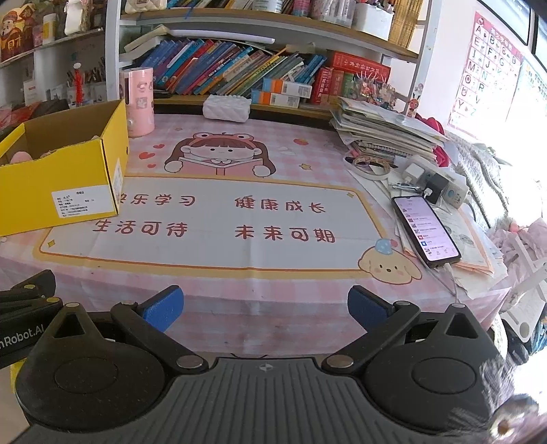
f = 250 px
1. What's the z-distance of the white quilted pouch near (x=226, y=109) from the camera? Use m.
0.604 m
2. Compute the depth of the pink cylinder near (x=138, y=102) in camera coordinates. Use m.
0.468 m
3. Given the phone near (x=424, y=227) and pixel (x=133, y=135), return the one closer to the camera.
the phone near (x=424, y=227)
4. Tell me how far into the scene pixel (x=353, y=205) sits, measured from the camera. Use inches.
16.1 in
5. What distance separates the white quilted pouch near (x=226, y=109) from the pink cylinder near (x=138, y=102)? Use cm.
22.7 cm
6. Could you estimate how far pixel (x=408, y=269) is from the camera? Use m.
0.309 m
